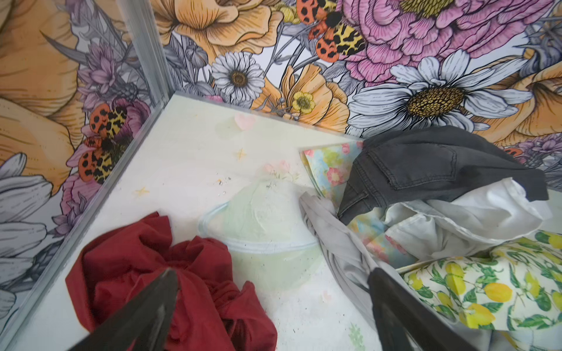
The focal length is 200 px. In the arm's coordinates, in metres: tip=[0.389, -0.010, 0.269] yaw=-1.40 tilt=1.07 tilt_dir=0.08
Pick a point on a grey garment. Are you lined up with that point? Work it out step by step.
Grey garment: at (350, 261)
Going straight down, the gripper lands at: (248, 301)
Error right in the image ≈ 0.167 m
Error up in the image ≈ 0.053 m
Image right, in the arm's axes = (cos(yaw), sin(yaw)) = (cos(-1.40), sin(-1.40)) = (0.170, -0.985)
Image up, in the arm's axes = (-sin(yaw), cos(yaw)) = (0.985, 0.170)
Move = error right × image right + error up × image up = 0.167 × (0.170, -0.985) + 0.053 × (0.985, 0.170) = (0.081, -0.155) m
Goal = tip + move = (0.389, -0.010) + (0.081, -0.155) = (0.470, -0.165) m
Distance to move = √(0.081² + (-0.155)²) = 0.175 m
Lined up (within 0.02 m)? 0.175 ≥ 0.02, so no
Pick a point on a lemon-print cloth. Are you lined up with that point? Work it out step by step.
Lemon-print cloth: at (500, 291)
Going straight down, the gripper lands at: (248, 301)
Error right in the image ≈ 0.291 m
Error up in the image ≈ 0.006 m
Image right, in the arm's axes = (cos(yaw), sin(yaw)) = (cos(-1.40), sin(-1.40)) = (0.170, -0.985)
Image up, in the arm's axes = (-sin(yaw), cos(yaw)) = (0.985, 0.170)
Move = error right × image right + error up × image up = 0.291 × (0.170, -0.985) + 0.006 × (0.985, 0.170) = (0.055, -0.286) m
Goal = tip + move = (0.389, -0.010) + (0.055, -0.286) = (0.444, -0.296) m
Distance to move = √(0.055² + (-0.286)²) = 0.291 m
Lined up (within 0.02 m)? 0.291 ≥ 0.02, so no
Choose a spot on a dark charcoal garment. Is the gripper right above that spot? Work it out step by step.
Dark charcoal garment: at (430, 163)
Going straight down, the gripper lands at: (248, 301)
Error right in the image ≈ 0.300 m
Error up in the image ≈ 0.187 m
Image right, in the arm's axes = (cos(yaw), sin(yaw)) = (cos(-1.40), sin(-1.40)) = (0.170, -0.985)
Image up, in the arm's axes = (-sin(yaw), cos(yaw)) = (0.985, 0.170)
Move = error right × image right + error up × image up = 0.300 × (0.170, -0.985) + 0.187 × (0.985, 0.170) = (0.235, -0.264) m
Goal = tip + move = (0.389, -0.010) + (0.235, -0.264) = (0.624, -0.274) m
Distance to move = √(0.235² + (-0.264)²) = 0.353 m
Lined up (within 0.02 m)? 0.353 ≥ 0.02, so no
